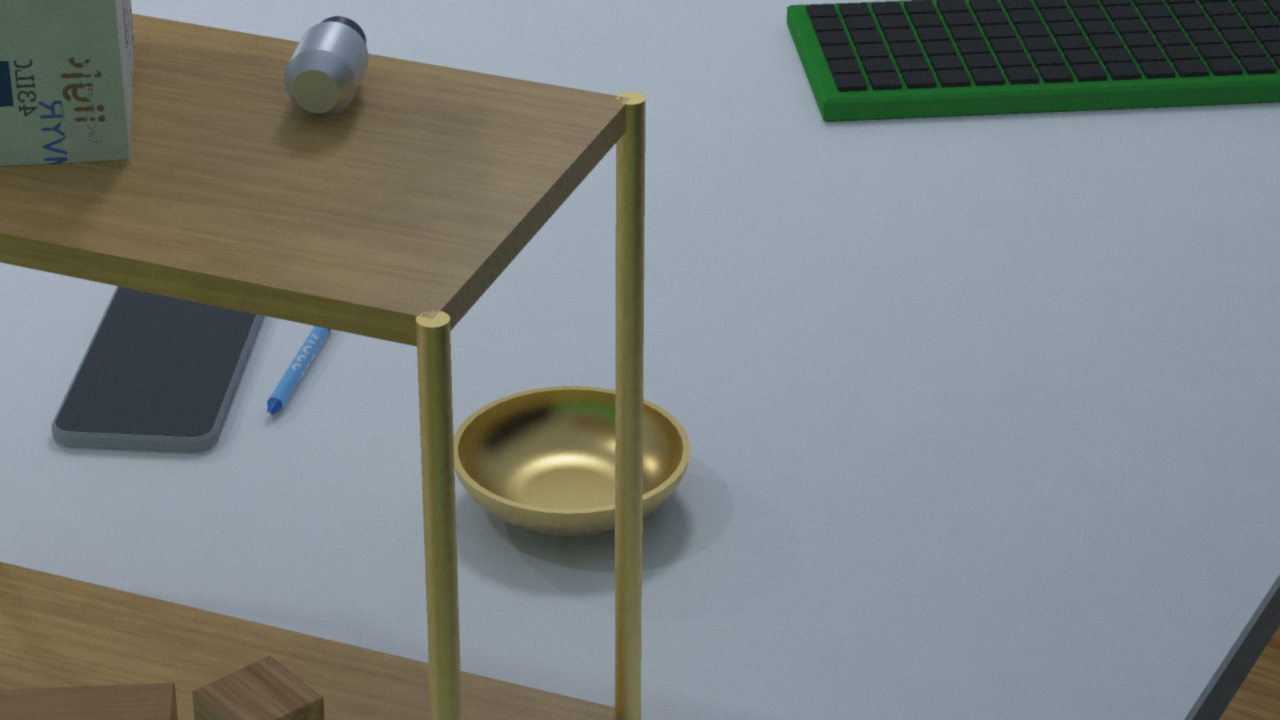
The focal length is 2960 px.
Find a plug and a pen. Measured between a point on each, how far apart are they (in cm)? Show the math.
Plug: at (327, 66), depth ~ 97.3 cm
Pen: at (296, 370), depth ~ 135.7 cm
Offset across the image ~ 11.5 cm
Depth offset = 135.7 - 97.3 = 38.4 cm
Straight-line distance = sqrt(offset across the image**2 + depth offset**2) = sqrt(11.5**2 + 38.4**2) = 40.1 cm
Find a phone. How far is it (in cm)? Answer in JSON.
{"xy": [157, 375], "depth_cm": 135.0}
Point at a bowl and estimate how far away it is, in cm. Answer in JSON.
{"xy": [562, 459], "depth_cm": 129.8}
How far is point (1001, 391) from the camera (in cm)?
135.9
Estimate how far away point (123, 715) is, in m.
1.096
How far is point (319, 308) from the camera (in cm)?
88.3
